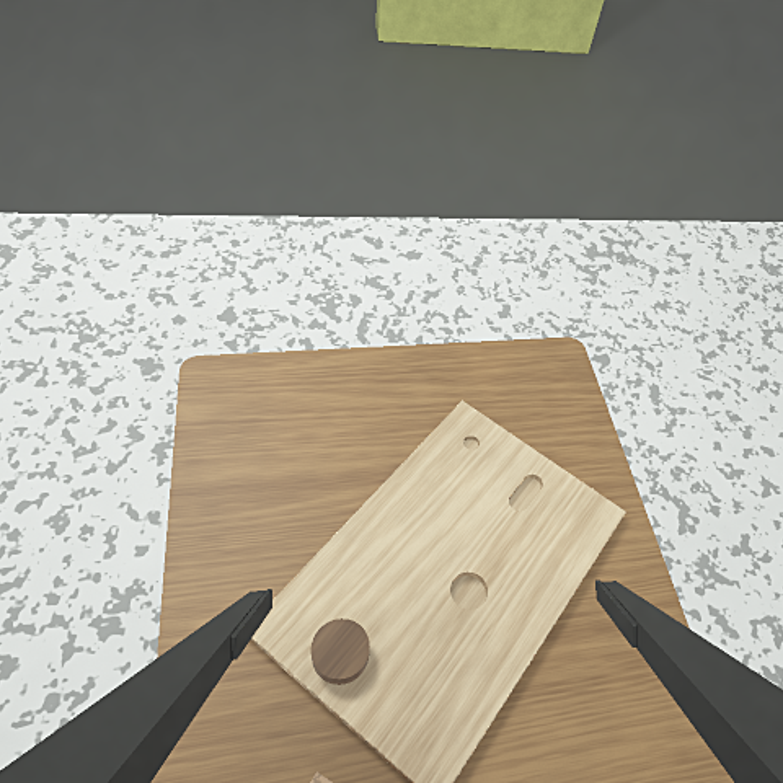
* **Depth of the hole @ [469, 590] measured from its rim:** 7 millimeters
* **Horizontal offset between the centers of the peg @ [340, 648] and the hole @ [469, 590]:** 81 millimeters
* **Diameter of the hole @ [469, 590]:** 23 millimeters
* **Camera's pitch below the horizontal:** 54 deg
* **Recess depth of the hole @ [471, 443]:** 4 millimeters
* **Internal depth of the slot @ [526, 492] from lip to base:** 5 millimeters
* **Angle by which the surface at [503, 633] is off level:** 0 deg
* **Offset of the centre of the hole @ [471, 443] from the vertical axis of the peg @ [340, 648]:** 160 millimeters
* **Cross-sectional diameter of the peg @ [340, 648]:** 31 millimeters
